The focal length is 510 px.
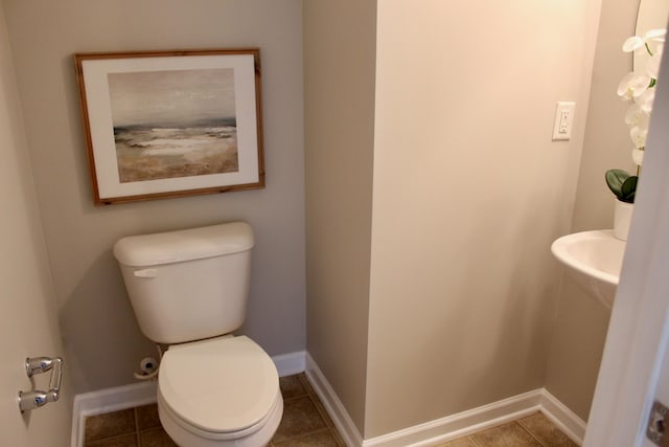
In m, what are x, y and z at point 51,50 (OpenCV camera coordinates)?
(-0.95, -0.58, 1.72)

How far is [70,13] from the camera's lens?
5.61 ft

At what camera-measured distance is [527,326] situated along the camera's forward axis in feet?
6.63

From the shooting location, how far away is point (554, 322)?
2.08m

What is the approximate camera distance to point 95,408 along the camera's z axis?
213 centimetres

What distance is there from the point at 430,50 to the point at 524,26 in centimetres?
35

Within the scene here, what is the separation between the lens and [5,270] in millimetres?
1188

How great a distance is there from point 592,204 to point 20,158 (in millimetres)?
1936

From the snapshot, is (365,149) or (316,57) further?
(316,57)

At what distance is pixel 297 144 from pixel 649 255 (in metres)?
1.65

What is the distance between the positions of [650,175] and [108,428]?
2125 millimetres

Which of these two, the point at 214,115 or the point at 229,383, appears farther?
the point at 214,115

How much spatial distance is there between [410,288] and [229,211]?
0.82 meters

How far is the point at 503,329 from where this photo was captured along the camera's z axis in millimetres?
1970

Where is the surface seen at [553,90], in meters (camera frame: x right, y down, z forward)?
(0.75, -0.45, 1.75)

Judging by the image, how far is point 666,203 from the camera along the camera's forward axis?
583mm

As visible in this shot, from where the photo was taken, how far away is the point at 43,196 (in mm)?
1824

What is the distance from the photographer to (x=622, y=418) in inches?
26.2

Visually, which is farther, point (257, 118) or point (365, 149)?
point (257, 118)

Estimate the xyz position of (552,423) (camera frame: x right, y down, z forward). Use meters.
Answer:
(0.90, 0.82, 2.12)

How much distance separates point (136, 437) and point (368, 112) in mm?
1541
